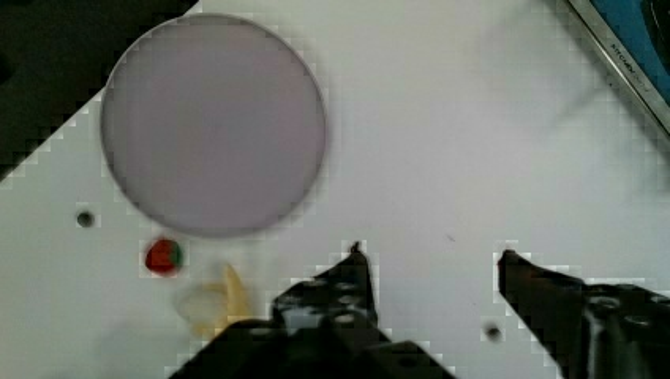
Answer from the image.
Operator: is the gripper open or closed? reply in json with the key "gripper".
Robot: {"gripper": "open"}
Operator: 120cm — is the strawberry located at (165,258) closer than that to the camera? Yes or no?
Robot: Yes
Operator: Give the depth of the banana located at (237,299) relative to the camera.
Robot: 51.1cm
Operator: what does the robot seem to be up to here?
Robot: it looks like it's reaching for the small toy food items on the table, maybe to put them on the plate.
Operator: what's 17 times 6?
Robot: it's 102
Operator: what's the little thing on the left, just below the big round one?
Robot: it's a small red strawberry with a green top, probably a toy.
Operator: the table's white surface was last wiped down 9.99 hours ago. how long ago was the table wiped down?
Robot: it was wiped down 9.99 hours ago.
Operator: Say the depth of the spot at pixel (163,138).
Robot: 50.9cm
Operator: How far away does the grey-lilac plate located at (214,127) sit from the point where this was shot?
Robot: 51.0cm
